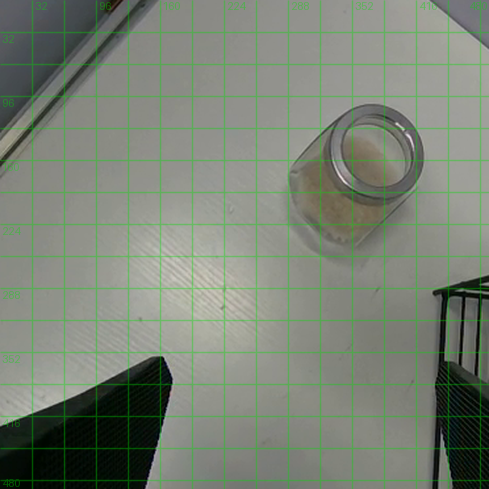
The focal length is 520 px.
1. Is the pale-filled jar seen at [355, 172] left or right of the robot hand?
Right, that's it.
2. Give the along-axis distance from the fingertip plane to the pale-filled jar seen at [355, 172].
Close to 8.3 inches.
